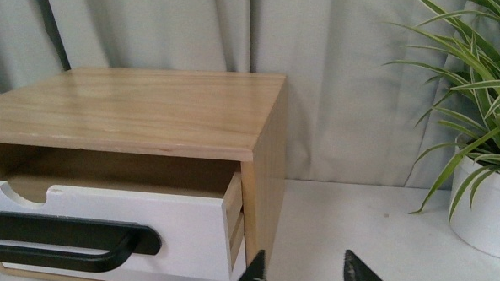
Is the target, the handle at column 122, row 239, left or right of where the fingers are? Left.
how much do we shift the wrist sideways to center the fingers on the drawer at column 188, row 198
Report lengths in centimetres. Left by 6.9cm.
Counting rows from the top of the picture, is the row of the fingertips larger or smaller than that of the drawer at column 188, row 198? Larger.
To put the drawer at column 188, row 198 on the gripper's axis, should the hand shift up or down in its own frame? Down.
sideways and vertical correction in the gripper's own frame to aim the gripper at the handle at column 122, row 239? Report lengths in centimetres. Left by 12.1cm / down by 9.6cm.
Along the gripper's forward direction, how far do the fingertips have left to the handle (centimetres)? About 12.3cm.
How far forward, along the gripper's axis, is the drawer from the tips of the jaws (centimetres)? About 13.3cm.
